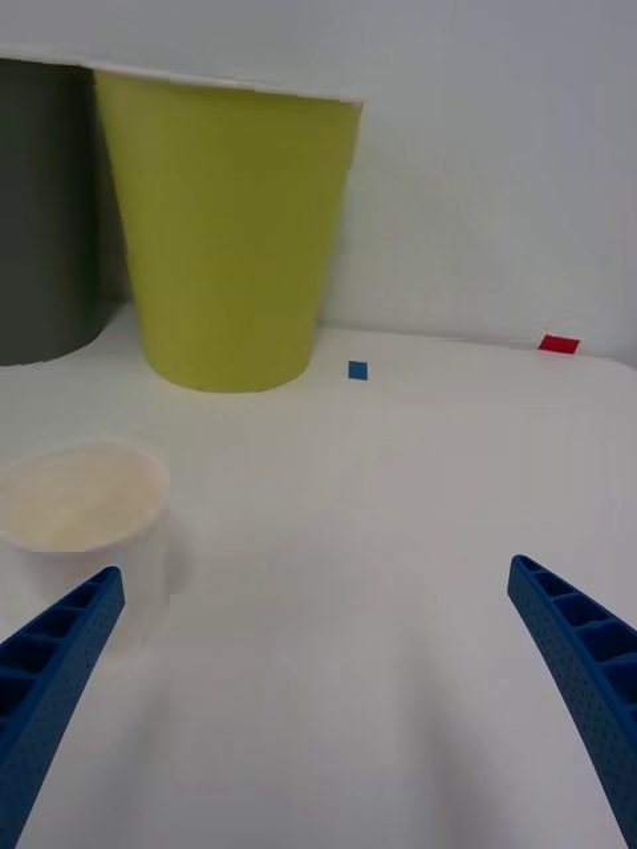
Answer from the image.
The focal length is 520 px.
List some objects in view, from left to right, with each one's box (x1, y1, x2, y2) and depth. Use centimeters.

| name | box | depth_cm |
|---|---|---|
| white plastic cup | [0, 443, 170, 654] | 23.5 |
| dark gray bucket | [0, 60, 102, 365] | 43.8 |
| yellow-green bucket | [96, 72, 361, 391] | 34.7 |
| blue square | [349, 361, 368, 381] | 51.2 |
| red square | [539, 334, 580, 354] | 60.9 |

